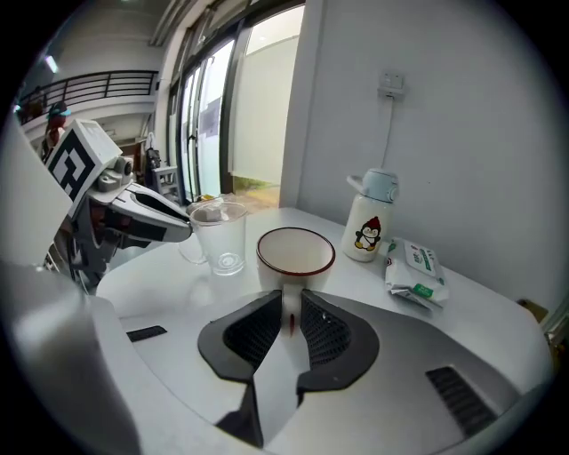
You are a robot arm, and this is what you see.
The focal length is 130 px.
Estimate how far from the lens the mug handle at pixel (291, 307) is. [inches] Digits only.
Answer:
4.1
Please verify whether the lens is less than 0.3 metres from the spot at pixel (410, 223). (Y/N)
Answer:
N.
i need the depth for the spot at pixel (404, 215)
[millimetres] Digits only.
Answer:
361
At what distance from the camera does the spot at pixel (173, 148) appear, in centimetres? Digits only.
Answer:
198.3
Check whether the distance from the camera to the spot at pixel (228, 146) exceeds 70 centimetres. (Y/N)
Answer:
Y.
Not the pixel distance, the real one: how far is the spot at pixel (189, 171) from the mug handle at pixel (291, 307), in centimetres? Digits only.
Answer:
234.9
